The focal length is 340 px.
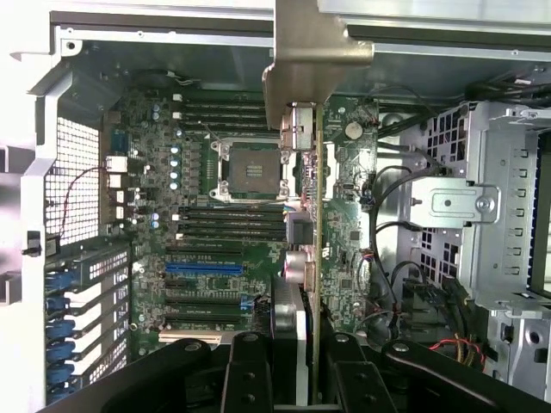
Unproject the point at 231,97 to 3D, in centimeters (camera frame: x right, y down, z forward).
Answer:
(-5.0, -12.9, 38.8)

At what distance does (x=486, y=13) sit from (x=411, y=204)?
160mm

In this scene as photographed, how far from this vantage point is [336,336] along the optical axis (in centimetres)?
11.1

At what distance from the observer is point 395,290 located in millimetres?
400

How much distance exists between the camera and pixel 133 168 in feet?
1.264

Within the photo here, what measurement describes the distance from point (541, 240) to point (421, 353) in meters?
0.310

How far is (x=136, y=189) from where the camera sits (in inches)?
15.19

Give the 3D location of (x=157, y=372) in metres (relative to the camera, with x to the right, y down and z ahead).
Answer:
(-0.030, 0.042, 0.087)

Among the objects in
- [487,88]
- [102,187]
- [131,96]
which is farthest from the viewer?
[131,96]

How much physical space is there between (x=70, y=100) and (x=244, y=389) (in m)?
0.289

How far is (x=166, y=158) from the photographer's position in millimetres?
392

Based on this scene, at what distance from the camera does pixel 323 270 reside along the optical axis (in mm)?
415

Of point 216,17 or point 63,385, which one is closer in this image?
point 216,17

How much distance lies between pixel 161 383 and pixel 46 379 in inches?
9.51

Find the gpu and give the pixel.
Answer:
(315,223)

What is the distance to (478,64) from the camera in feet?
0.871

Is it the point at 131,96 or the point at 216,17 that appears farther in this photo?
the point at 131,96

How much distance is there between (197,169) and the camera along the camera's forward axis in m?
0.391
